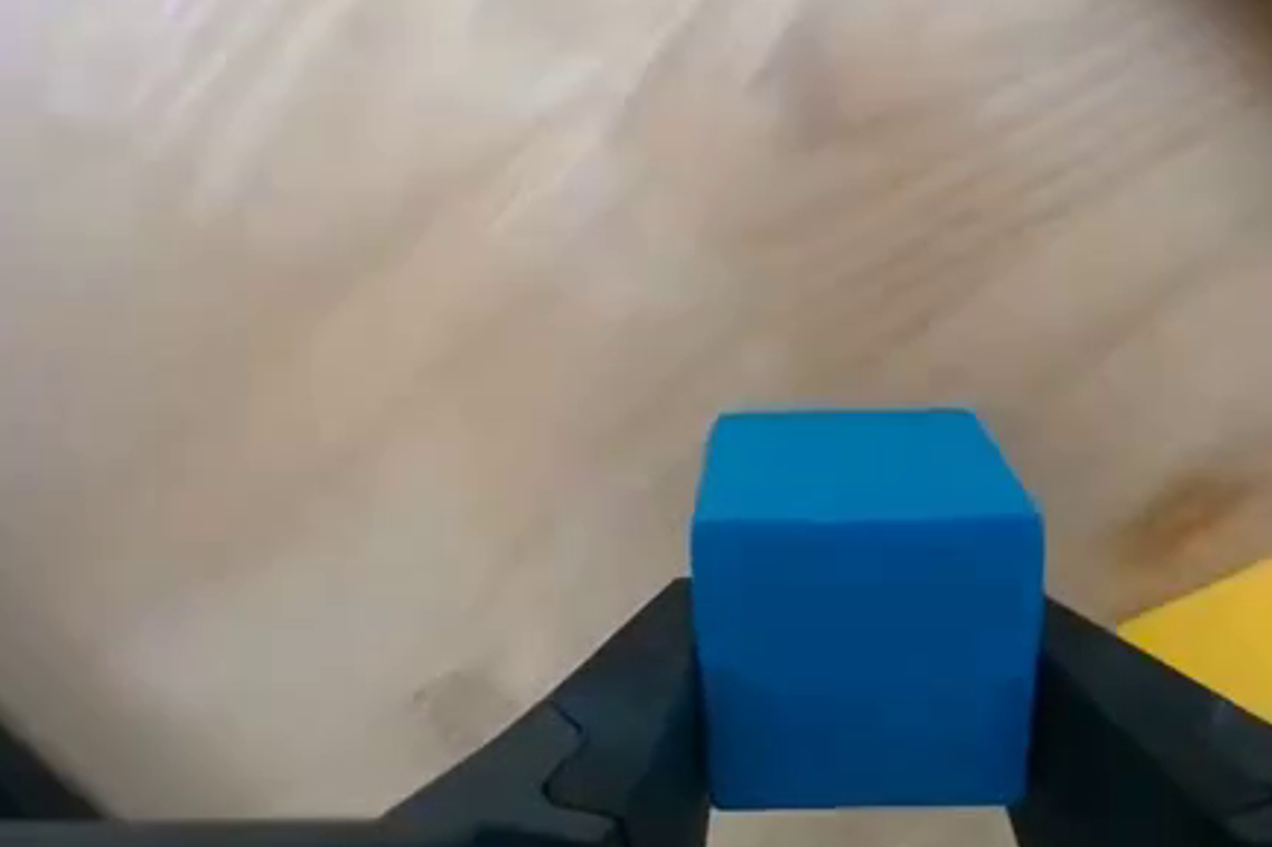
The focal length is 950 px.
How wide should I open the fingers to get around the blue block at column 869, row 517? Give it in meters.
0.029
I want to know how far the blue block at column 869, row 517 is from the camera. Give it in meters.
0.080
